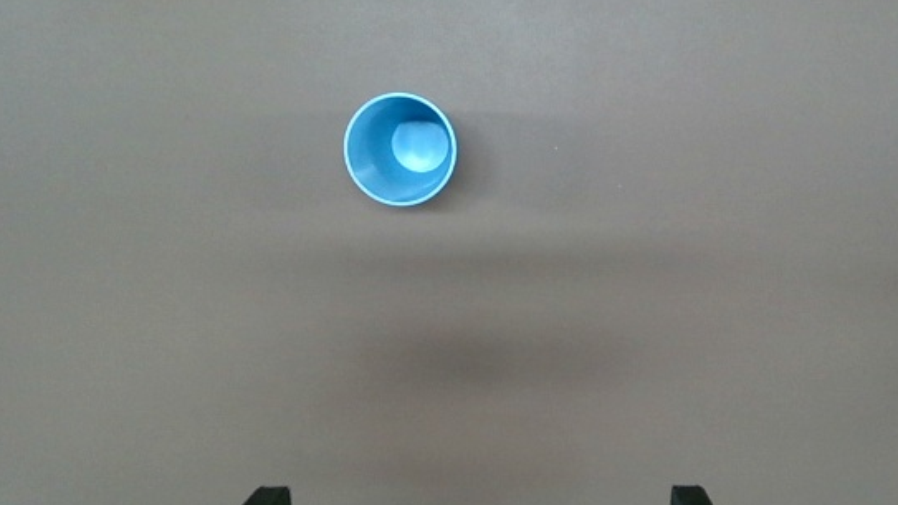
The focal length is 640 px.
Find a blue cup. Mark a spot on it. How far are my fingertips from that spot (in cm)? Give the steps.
Where the fingertips would meet: pixel (484, 499), depth: about 16.4 cm
Blue cup: pixel (399, 143), depth: about 53.3 cm
Ahead = object depth - fingertip depth = 53.3 - 16.4 = 36.9 cm
Right of the fingertips: about -9.4 cm
Down from the fingertips: about -15.7 cm
Distance = sqrt(ahead^2 + right^2 + down^2) = sqrt(36.9^2 + (-9.4)^2 + (-15.7)^2) = 41.2 cm
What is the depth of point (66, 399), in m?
0.573
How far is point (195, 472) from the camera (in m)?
0.591
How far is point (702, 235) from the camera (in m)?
0.553
